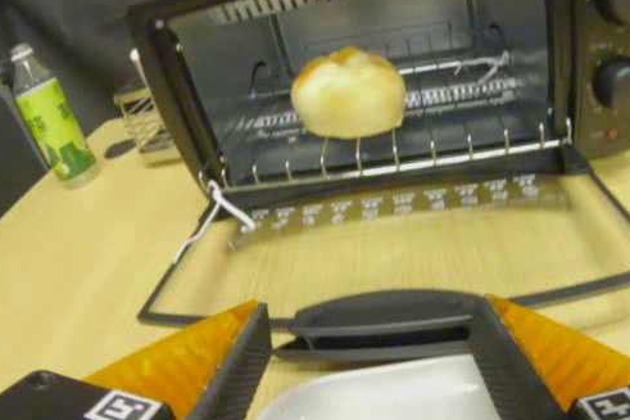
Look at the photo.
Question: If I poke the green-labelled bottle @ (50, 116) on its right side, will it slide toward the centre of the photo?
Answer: No.

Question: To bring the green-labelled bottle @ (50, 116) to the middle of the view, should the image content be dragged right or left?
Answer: Right.

